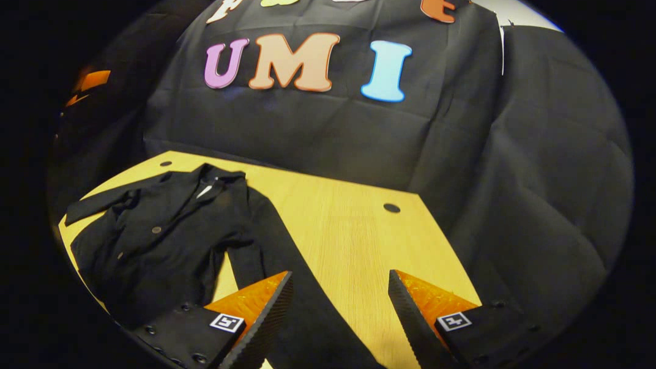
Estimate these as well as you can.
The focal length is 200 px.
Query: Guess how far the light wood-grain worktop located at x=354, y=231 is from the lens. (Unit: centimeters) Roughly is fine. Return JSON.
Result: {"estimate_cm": 42}
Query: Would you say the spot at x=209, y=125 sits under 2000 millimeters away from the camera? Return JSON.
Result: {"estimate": true}
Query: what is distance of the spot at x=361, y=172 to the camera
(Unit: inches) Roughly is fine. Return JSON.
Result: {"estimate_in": 31}
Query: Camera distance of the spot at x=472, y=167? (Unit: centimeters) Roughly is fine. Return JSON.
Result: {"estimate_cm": 69}
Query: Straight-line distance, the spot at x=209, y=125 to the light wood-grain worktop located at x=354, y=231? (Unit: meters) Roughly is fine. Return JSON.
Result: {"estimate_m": 0.90}
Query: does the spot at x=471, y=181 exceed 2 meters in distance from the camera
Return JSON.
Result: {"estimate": false}
